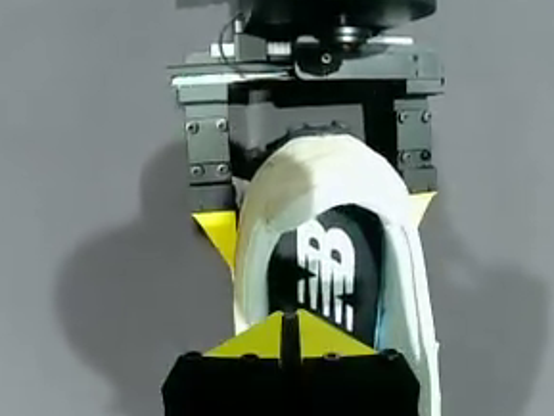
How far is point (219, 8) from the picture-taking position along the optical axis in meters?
0.230

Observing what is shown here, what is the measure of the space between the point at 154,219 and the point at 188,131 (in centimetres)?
7.7

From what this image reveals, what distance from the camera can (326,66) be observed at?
0.555 ft

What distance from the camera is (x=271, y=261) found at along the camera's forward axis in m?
0.204

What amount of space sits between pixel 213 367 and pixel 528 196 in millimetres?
254

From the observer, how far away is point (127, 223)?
0.236 m

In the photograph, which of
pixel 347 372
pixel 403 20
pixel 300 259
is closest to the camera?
pixel 347 372

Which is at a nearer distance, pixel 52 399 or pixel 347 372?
pixel 347 372

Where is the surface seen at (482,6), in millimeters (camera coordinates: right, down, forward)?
(148, -142, 239)

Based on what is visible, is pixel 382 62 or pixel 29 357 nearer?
pixel 382 62

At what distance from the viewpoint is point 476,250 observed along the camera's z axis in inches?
9.82

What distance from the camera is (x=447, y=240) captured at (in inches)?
9.76

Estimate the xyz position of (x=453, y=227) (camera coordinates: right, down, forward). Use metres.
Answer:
(0.114, 0.014, 0.248)

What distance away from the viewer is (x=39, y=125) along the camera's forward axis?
22.9 centimetres

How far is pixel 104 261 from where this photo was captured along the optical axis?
237mm

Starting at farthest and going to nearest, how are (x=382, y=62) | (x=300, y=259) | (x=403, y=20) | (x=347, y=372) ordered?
1. (x=300, y=259)
2. (x=382, y=62)
3. (x=403, y=20)
4. (x=347, y=372)

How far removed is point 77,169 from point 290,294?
149mm

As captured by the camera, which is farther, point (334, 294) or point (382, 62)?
point (334, 294)

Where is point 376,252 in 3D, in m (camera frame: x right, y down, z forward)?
(0.049, 0.022, 0.196)

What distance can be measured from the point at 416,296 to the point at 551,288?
0.184 metres

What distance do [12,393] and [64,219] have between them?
0.504 ft

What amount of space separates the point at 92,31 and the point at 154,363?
0.217 m

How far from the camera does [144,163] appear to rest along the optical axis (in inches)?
9.23
